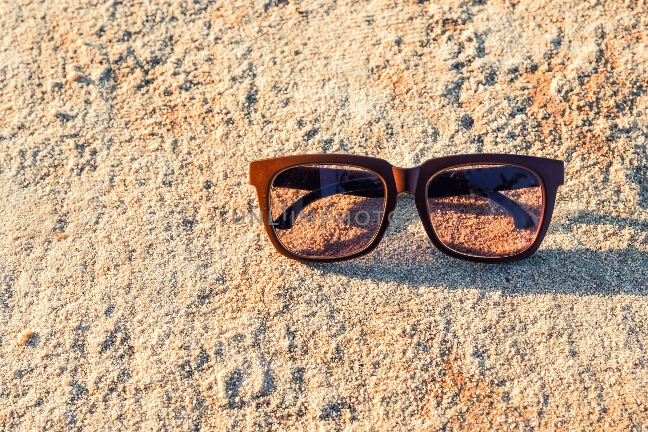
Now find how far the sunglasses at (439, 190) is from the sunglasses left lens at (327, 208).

approximately 5.3 cm

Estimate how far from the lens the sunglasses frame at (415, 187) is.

approximately 32.7 cm

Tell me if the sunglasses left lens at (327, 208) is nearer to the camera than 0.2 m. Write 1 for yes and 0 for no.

0

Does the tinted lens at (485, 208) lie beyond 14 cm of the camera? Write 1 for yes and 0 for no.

1

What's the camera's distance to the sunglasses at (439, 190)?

approximately 33.1 cm

